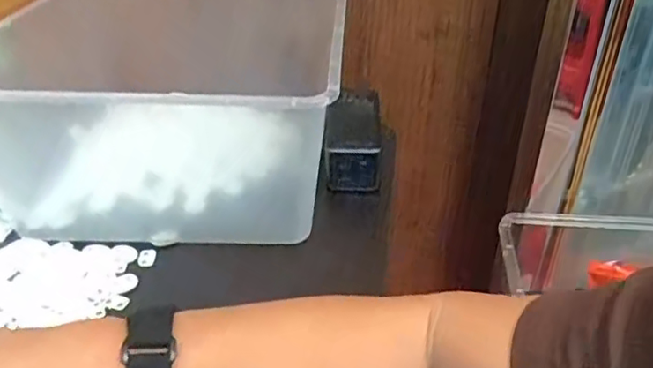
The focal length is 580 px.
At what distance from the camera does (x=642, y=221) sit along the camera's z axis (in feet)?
2.480

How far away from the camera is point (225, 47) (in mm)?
649

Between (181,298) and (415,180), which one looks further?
(415,180)

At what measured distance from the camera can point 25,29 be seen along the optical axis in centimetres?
57.6

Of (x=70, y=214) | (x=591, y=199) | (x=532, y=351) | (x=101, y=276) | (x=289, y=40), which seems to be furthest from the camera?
(x=591, y=199)

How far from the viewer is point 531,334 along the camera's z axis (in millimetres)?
275

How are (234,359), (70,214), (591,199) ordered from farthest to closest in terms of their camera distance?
(591,199), (70,214), (234,359)

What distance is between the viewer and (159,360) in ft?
1.004

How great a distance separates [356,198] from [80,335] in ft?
1.018

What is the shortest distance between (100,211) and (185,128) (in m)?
0.124

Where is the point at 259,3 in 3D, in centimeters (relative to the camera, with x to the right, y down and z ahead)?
(-6.8, -18.9, 62.5)

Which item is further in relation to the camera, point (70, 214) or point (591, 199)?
point (591, 199)

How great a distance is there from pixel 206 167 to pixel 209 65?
4.92 inches

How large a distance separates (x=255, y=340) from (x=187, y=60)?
41.0 cm

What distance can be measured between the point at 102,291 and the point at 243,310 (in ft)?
0.539

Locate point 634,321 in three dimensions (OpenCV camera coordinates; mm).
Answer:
(134, 60, 239)

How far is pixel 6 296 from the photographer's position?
455mm

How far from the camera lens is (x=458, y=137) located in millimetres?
868

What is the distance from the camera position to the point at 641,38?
69.7cm

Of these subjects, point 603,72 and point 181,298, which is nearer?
point 181,298

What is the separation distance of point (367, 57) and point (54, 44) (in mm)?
339

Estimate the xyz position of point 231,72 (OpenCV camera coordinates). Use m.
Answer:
(-0.104, -0.123, 0.664)

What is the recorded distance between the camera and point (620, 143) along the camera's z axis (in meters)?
0.822
